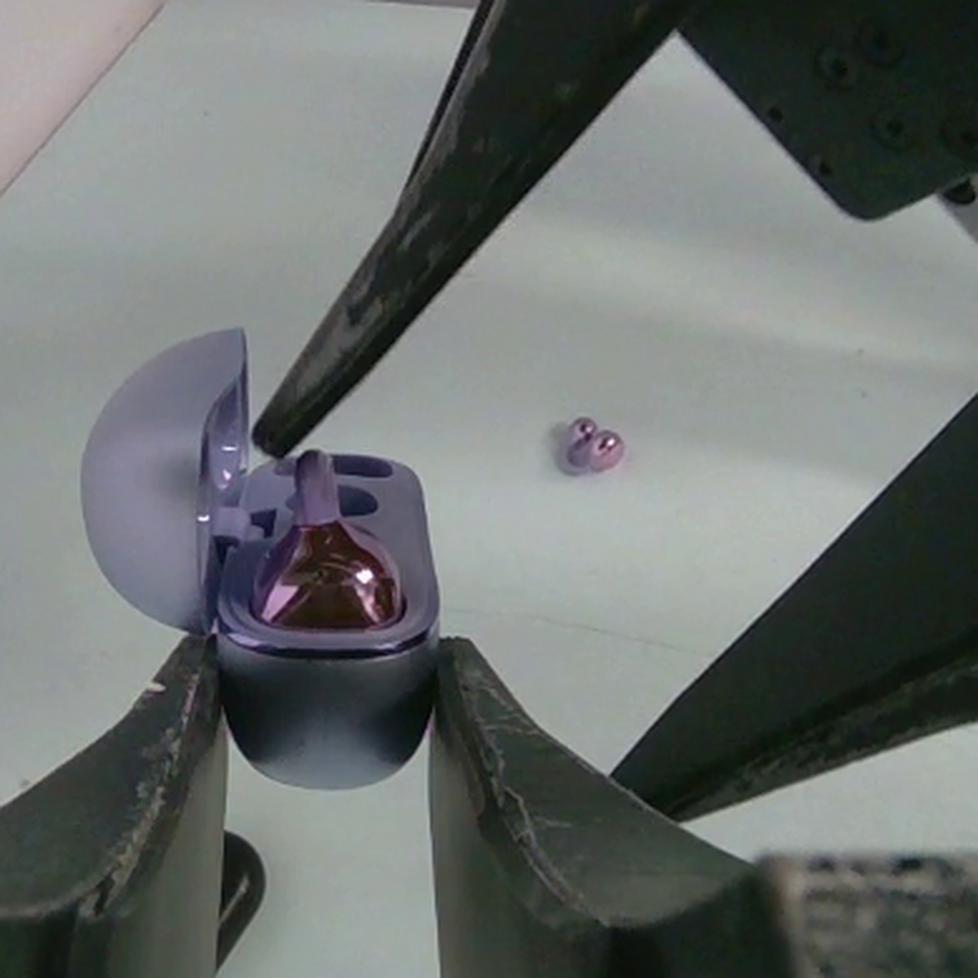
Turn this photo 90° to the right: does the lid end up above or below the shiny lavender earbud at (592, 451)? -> above
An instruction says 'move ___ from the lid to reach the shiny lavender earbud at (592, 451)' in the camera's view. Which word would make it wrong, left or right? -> left
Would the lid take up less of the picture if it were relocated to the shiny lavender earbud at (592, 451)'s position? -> yes
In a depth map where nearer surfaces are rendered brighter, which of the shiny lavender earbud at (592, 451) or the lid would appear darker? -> the shiny lavender earbud
